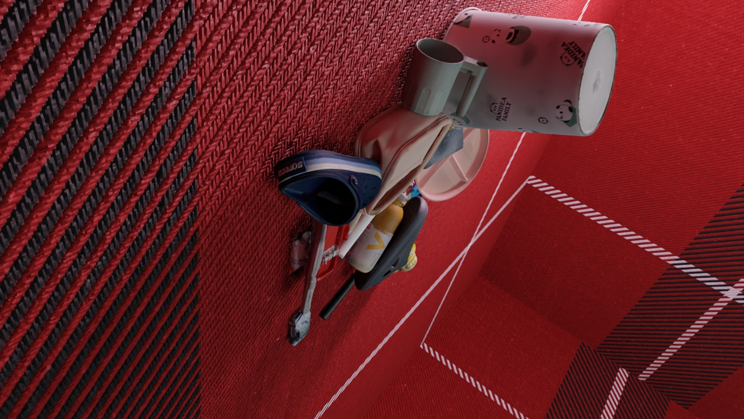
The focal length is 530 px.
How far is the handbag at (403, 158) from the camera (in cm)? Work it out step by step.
Edge pixels: (443, 114), (369, 214)
Physical size ≈ 23.1 cm
Size in pixels = √((443 - 369)² + (214 - 114)²) = 124 px
Depth = focal length × physical size / size in pixels = 530 × 23.1 / 124 = 98.7 cm
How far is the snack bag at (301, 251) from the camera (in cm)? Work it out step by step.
Edge pixels: (301, 231), (295, 276)
Physical size ≈ 7.8 cm
Size in pixels = √((301 - 295)² + (276 - 231)²) = 45 px
Depth = focal length × physical size / size in pixels = 530 × 7.8 / 45 = 91.9 cm
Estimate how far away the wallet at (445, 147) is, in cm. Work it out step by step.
Edge pixels: (453, 126), (425, 168)
Physical size ≈ 11.0 cm
Size in pixels = √((453 - 425)² + (168 - 126)²) = 50 px
Depth = focal length × physical size / size in pixels = 530 × 11.0 / 50 = 116.6 cm
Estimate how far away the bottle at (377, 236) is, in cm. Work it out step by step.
Edge pixels: (401, 203), (354, 268)
Physical size ≈ 17.3 cm
Size in pixels = √((401 - 354)² + (268 - 203)²) = 80 px
Depth = focal length × physical size / size in pixels = 530 × 17.3 / 80 = 114.6 cm
